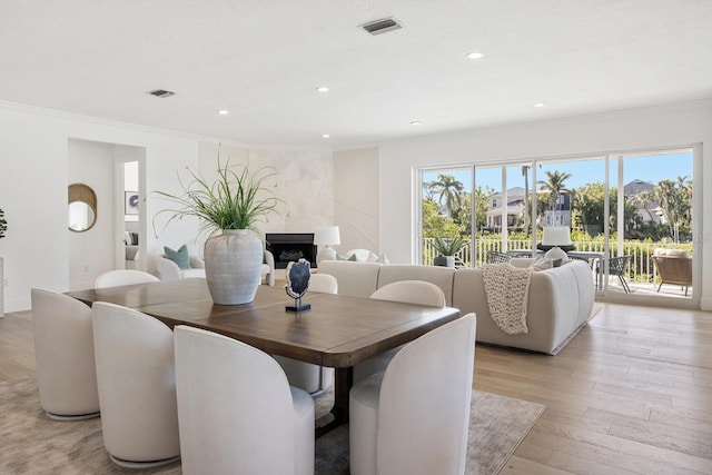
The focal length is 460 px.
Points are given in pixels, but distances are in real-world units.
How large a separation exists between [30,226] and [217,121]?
266 cm

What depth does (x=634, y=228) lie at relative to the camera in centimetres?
620

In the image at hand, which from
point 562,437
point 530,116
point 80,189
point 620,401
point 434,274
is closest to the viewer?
point 562,437

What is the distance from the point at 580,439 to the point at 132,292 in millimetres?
2646

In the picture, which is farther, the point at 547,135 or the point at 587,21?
the point at 547,135

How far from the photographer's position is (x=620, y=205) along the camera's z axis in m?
6.27

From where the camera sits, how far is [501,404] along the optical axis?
274 cm

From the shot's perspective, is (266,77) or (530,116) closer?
(266,77)

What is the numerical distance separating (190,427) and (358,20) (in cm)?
277

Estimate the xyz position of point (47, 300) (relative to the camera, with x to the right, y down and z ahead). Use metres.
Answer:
(-1.59, 0.33, 2.35)

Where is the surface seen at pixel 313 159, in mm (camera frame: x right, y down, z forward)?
(-810, -1473, 8609)

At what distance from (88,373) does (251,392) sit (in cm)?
145

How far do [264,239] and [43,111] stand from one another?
3802 millimetres

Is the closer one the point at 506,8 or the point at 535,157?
the point at 506,8

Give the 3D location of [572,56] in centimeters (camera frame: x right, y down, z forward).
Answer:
(186, -156, 392)

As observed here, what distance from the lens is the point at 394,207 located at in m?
8.03

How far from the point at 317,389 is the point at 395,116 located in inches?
168

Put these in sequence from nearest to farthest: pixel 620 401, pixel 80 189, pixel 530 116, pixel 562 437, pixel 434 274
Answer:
1. pixel 562 437
2. pixel 620 401
3. pixel 434 274
4. pixel 530 116
5. pixel 80 189

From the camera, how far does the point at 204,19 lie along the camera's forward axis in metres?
3.15

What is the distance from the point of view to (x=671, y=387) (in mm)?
3012

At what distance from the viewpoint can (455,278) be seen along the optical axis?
416 cm

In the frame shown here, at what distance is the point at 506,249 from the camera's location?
7.16m

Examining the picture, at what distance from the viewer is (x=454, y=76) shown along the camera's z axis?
14.6 ft
